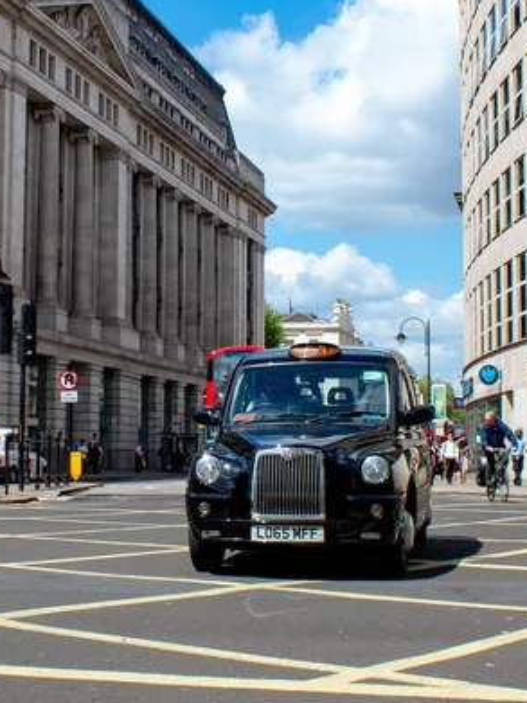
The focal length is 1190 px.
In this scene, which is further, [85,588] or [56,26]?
[56,26]

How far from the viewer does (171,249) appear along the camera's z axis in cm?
7887

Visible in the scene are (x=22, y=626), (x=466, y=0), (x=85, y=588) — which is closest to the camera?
(x=22, y=626)

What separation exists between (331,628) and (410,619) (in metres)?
0.66

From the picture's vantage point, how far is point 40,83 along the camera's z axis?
2196 inches

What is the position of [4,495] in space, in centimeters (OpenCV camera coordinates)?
(-540, 300, 2477)

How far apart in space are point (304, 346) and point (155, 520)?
284 inches

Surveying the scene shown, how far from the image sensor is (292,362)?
11.6 metres

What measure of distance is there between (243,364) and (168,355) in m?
65.1

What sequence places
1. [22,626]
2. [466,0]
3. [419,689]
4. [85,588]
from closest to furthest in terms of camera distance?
1. [419,689]
2. [22,626]
3. [85,588]
4. [466,0]

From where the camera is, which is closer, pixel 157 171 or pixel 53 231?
pixel 53 231

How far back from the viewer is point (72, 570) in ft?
34.5

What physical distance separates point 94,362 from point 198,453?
52128 millimetres

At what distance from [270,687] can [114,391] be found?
6074 centimetres

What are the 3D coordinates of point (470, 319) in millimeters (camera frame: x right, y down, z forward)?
(9655, -1519, 55677)

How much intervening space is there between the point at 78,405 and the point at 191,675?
56717 millimetres

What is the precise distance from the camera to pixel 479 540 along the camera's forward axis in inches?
551

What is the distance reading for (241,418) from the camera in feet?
36.5

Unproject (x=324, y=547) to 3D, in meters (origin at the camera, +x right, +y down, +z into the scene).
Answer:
(0.49, 1.57, 9.61)

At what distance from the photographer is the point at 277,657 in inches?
256

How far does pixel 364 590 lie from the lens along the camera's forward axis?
30.3ft

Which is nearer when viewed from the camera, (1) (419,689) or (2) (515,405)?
(1) (419,689)

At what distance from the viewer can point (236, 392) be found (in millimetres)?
11504
